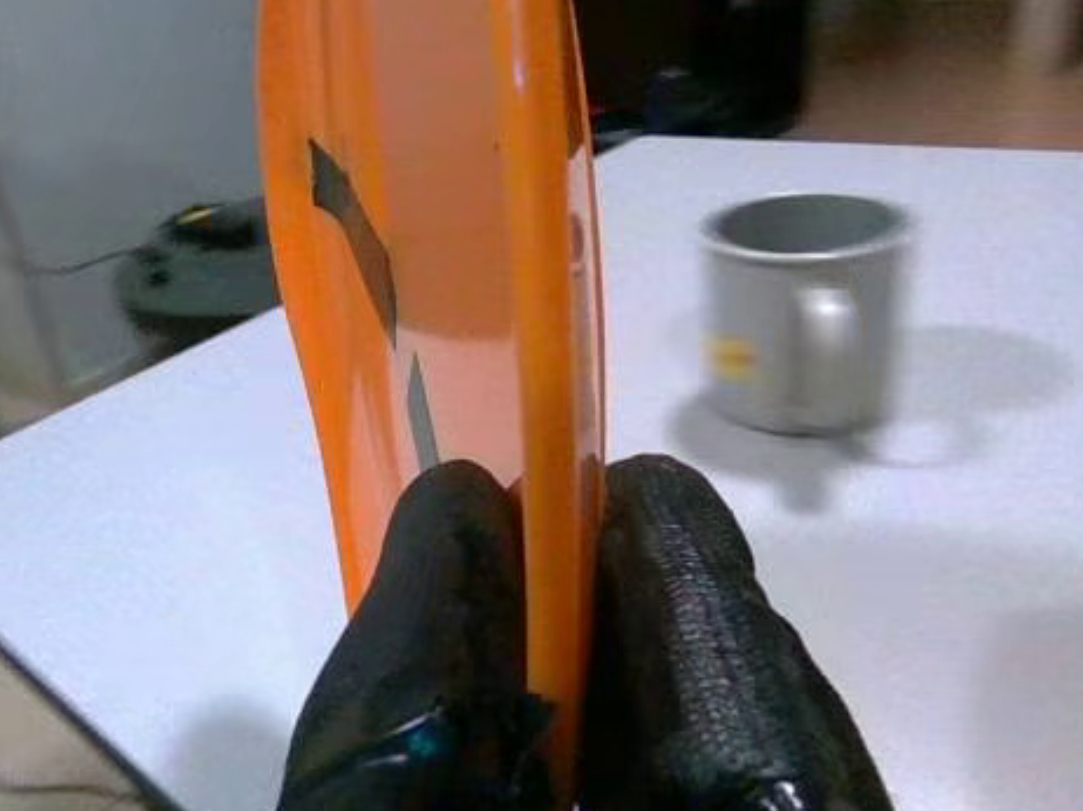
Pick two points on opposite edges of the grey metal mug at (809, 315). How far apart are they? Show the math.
Real size ≈ 7.6 cm
Endpoints: (702, 315), (901, 315)
Apparent size = 901 − 702 = 199 px
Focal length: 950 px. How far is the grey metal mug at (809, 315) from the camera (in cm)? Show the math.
Depth = focal length × real size ÷ apparent size = 950 × 7.6 ÷ 199 = 36.3 cm
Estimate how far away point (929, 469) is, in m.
0.36
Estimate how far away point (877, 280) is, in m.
0.36
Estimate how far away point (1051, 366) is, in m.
0.41
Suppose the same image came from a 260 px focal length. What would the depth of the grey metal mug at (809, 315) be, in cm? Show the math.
Depth = focal length × real size ÷ apparent size = 260 × 7.6 ÷ 199 = 9.9 cm
